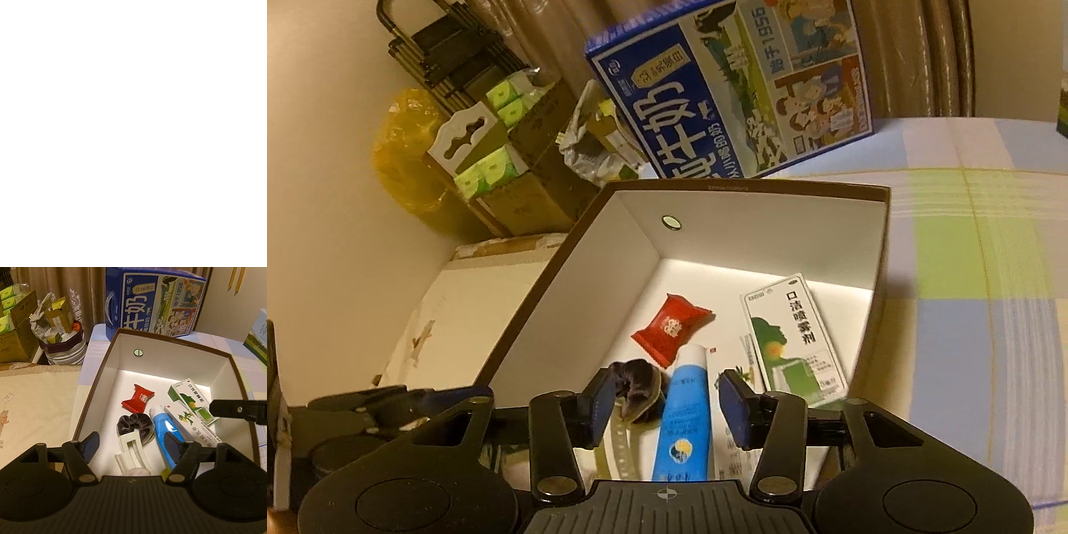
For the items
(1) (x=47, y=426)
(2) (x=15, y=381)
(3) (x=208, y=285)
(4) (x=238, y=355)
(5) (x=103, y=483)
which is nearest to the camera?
(5) (x=103, y=483)

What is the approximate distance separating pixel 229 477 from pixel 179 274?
0.411 metres

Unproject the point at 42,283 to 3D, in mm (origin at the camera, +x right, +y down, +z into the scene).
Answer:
(-819, -1043, 878)

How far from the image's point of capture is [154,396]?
327mm

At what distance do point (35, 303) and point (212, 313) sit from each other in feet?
4.383

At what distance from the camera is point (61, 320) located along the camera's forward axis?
2.313 feet

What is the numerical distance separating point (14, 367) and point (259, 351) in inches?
50.56

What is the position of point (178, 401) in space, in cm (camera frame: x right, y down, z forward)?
(9.0, 0.2, 29.5)

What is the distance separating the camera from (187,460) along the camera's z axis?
7.5 centimetres

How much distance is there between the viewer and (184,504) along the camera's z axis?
45mm

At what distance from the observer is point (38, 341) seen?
77.3cm

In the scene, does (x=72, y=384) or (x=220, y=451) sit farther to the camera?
(x=72, y=384)

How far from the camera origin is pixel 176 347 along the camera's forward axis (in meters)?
0.280

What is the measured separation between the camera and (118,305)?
0.294 metres

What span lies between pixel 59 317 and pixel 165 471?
86.9 centimetres

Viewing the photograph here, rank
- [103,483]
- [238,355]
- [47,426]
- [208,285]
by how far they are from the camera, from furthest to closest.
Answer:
[208,285]
[47,426]
[238,355]
[103,483]

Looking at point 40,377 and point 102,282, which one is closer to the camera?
point 40,377

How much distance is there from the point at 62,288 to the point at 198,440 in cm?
152.7

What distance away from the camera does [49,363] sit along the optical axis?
2.978 ft

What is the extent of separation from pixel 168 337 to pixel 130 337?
0.071 metres

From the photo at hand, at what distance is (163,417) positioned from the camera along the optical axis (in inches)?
10.51

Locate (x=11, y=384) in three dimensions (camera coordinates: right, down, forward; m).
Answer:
(-0.669, -0.083, 0.642)
